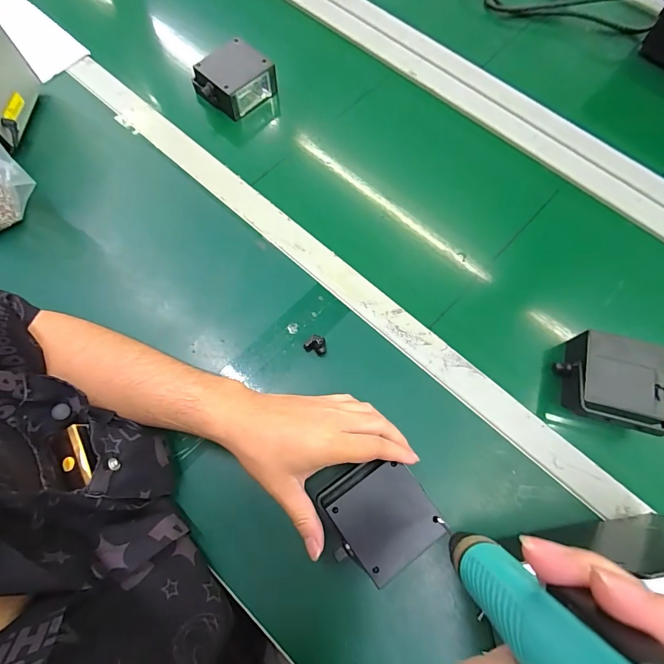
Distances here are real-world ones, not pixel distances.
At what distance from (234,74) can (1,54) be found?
299 millimetres

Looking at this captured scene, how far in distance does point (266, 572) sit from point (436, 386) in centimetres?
26.0

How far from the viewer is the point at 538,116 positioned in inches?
21.60

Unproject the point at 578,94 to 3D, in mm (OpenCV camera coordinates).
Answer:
(441, -425, 710)

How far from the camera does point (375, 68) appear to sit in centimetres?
61.9

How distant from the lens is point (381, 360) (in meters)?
0.427

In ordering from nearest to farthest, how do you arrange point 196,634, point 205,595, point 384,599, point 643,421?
point 196,634
point 205,595
point 384,599
point 643,421

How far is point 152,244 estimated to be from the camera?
1.564ft

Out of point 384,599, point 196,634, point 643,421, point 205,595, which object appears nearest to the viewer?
point 196,634

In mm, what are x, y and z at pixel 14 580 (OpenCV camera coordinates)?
(-169, 132, 186)

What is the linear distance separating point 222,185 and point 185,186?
48mm

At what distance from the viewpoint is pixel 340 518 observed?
33.3cm

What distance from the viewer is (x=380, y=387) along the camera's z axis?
0.422m

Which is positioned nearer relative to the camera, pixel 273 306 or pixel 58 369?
pixel 58 369

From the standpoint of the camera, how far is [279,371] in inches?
16.44

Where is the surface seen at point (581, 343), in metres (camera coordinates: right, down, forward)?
(0.269, 0.014, 0.416)

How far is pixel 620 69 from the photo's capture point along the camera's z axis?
2.194 ft

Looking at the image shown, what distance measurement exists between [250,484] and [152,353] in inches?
6.59

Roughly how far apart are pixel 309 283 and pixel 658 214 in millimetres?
465

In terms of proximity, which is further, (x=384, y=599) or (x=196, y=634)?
(x=384, y=599)

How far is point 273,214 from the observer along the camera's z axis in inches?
19.14

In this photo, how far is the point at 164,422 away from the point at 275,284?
0.667 ft
